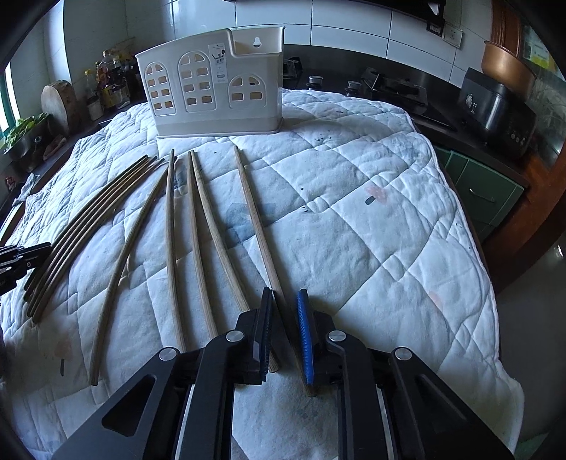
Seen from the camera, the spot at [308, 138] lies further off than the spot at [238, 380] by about 180 millimetres.
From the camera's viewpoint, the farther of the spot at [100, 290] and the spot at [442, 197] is the spot at [442, 197].
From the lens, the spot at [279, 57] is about 181 millimetres away.
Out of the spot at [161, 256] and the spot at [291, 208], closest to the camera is the spot at [161, 256].
